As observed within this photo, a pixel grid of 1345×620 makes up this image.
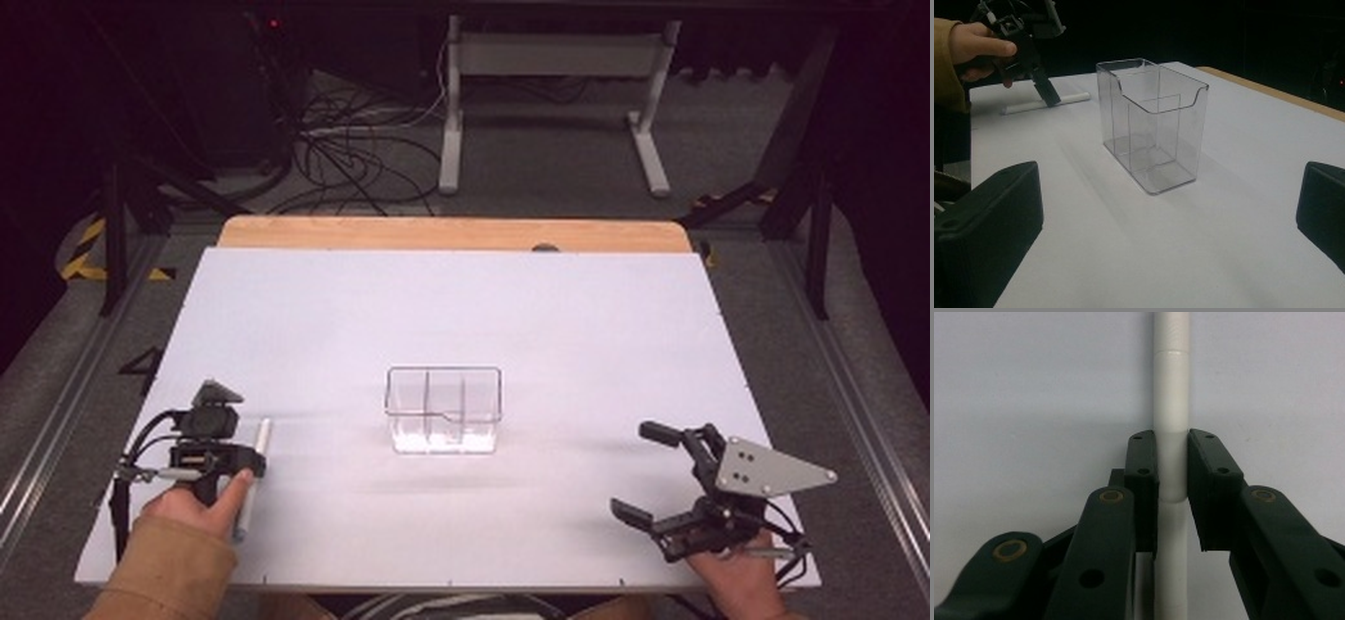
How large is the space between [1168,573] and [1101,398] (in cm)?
7.0

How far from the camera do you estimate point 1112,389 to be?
0.109 meters

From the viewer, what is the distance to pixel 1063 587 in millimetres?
49

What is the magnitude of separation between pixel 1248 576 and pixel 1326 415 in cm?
8.8

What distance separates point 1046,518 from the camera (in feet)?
0.357

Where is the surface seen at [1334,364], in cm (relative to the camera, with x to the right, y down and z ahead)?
(8.5, -4.5, 11.7)

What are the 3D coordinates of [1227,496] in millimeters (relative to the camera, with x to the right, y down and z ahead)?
(24, 8, 74)

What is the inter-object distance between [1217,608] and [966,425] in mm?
123

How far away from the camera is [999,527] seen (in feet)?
0.352

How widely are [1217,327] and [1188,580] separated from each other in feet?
0.343

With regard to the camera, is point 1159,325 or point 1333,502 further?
point 1333,502

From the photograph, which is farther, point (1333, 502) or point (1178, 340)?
point (1333, 502)

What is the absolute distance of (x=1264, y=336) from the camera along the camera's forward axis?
11.4 centimetres

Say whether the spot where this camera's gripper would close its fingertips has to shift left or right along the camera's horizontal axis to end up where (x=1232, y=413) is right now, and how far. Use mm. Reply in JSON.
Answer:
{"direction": "right", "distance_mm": 29}

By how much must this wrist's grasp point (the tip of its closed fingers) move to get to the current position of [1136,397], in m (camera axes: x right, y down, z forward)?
(-0.010, -0.022, 0.003)

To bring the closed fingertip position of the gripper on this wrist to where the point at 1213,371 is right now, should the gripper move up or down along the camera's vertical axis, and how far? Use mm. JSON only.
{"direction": "up", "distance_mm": 34}

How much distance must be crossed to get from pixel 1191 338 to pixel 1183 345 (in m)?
0.016

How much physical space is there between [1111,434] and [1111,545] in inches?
2.37

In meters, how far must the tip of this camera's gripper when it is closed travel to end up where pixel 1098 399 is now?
0.033

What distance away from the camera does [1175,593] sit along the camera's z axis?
0.100 m

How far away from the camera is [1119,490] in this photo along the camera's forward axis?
7.5cm

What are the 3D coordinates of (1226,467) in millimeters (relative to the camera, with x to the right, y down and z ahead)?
(24, 1, 75)

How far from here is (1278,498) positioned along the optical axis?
7.0cm

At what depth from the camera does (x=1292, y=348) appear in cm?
11.5
